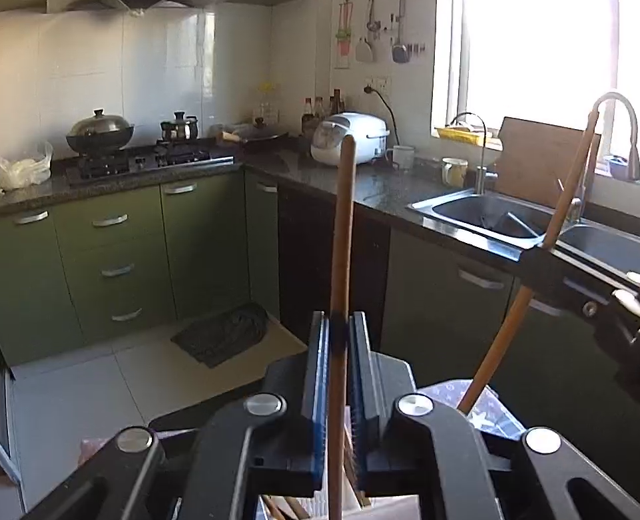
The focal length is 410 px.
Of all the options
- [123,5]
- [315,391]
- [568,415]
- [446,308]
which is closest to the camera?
[315,391]

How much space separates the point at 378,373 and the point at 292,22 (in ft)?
7.646

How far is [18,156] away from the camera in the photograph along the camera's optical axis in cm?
153.4

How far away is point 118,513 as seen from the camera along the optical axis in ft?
0.169

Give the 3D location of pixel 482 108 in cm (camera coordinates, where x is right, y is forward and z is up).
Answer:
(65.5, 147.9, 60.4)

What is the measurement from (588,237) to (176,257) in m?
1.590

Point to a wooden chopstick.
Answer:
(341, 229)

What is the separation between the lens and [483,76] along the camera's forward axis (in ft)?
4.690

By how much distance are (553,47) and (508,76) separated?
22.8 centimetres

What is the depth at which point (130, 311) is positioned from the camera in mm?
1681

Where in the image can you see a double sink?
[539,222]

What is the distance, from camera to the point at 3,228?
1211 mm

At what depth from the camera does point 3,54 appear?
1312 mm

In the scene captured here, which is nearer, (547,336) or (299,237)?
(547,336)

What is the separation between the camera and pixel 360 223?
1.247 meters

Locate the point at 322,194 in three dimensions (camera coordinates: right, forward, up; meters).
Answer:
(0.009, 1.361, 0.220)

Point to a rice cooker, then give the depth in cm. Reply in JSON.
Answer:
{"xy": [369, 131], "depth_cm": 162.2}

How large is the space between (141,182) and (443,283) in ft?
3.944

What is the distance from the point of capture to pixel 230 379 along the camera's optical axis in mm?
1633

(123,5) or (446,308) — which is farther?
(123,5)
